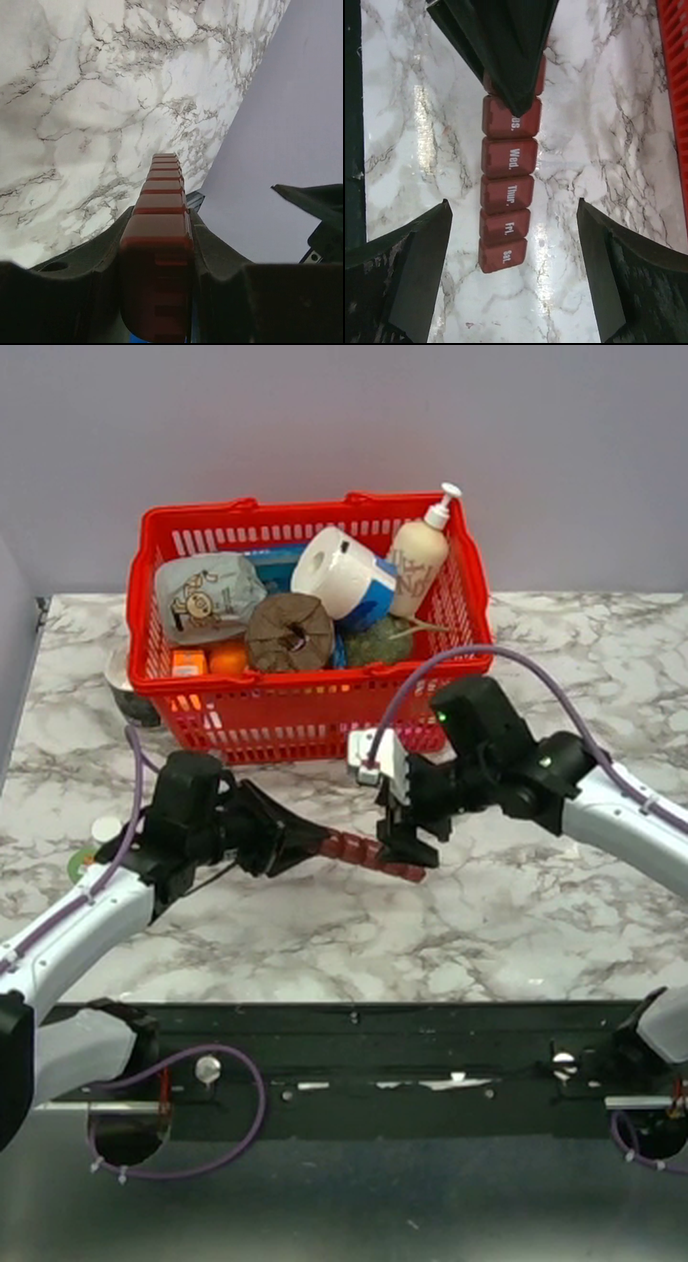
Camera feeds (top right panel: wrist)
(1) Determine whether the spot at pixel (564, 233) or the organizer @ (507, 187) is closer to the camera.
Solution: organizer @ (507, 187)
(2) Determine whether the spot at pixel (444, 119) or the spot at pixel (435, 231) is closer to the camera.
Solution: spot at pixel (435, 231)
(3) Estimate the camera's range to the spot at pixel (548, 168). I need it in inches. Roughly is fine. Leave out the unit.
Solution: 13
